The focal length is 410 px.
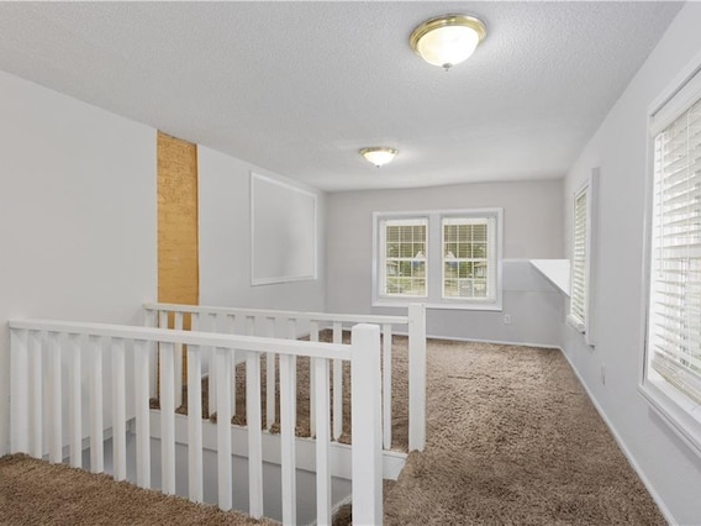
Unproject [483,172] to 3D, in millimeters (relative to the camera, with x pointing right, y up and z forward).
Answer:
(1589, 1086, 4880)

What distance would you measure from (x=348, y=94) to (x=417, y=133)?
0.99 meters

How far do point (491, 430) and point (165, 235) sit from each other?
114 inches

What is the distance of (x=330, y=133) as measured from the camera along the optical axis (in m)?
3.45

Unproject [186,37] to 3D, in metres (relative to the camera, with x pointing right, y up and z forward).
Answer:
(-0.76, 1.05, 1.94)

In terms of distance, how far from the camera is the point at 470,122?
3113 mm

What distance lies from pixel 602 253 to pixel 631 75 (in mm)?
1184

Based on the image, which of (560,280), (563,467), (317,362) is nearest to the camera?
(317,362)

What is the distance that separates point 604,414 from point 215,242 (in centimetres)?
352

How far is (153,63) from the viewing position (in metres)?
2.21

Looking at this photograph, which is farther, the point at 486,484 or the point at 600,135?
the point at 600,135

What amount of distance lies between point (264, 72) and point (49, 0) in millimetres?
955

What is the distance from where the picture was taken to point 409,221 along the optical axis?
609 cm

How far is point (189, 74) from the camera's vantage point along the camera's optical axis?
2.34 m

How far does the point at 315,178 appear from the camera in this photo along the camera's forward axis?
537 cm

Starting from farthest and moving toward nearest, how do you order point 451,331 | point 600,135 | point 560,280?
point 451,331
point 560,280
point 600,135

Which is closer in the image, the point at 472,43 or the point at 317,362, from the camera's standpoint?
the point at 317,362

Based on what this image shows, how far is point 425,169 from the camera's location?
15.6 feet

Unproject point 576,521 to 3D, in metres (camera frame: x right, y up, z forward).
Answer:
(0.98, -1.12, 1.76)

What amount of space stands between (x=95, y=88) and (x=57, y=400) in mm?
1809

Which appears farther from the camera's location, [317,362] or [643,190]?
[643,190]

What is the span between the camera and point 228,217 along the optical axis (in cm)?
418

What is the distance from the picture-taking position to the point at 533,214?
5382mm
